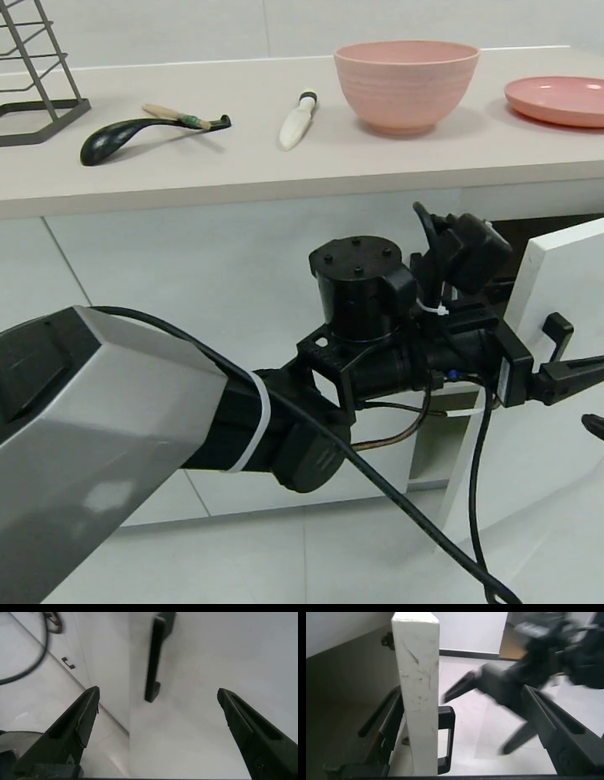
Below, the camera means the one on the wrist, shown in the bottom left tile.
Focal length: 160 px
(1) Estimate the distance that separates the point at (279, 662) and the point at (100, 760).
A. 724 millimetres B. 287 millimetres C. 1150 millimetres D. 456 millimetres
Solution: A.
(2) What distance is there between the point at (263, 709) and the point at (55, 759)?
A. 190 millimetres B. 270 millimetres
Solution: B.
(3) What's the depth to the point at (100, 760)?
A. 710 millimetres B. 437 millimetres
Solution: A.
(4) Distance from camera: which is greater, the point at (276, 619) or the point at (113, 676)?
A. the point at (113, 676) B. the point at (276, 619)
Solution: A.
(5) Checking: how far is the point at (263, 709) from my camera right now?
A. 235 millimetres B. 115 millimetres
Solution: A.
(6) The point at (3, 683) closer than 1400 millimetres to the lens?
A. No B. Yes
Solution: B.
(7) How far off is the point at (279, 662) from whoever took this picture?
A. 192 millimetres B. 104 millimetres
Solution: A.
